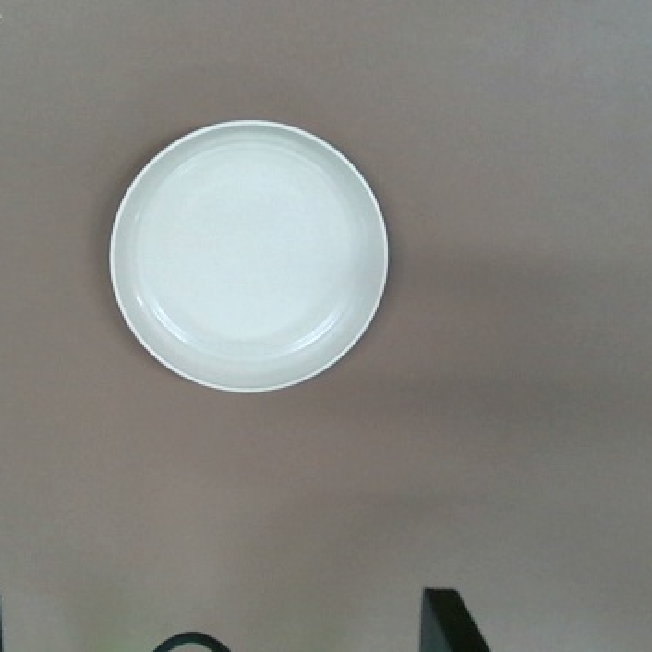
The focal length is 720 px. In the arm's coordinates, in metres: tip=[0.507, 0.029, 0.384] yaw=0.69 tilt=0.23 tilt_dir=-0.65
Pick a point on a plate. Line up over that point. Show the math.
Plate: at (250, 239)
Where the gripper would land: (216, 252)
Error right in the picture: about 0.025 m
Error up in the picture: about 0.009 m
Picture right, in the arm's axes = (cos(yaw), sin(yaw)) = (cos(0.69), sin(0.69)) = (0.771, 0.637)
Picture up, in the arm's axes = (-sin(yaw), cos(yaw)) = (-0.637, 0.771)
Move = error right * picture right + error up * picture up = 0.025 * (0.771, 0.637) + 0.009 * (-0.637, 0.771) = (0.014, 0.023) m
Target = tip + move = (0.507, 0.029) + (0.014, 0.023) = (0.521, 0.052) m
Length of the move = sqrt(0.014^2 + 0.023^2) = 0.027 m
Already lined up (within 0.02 m)? 0.027 >= 0.02, so no
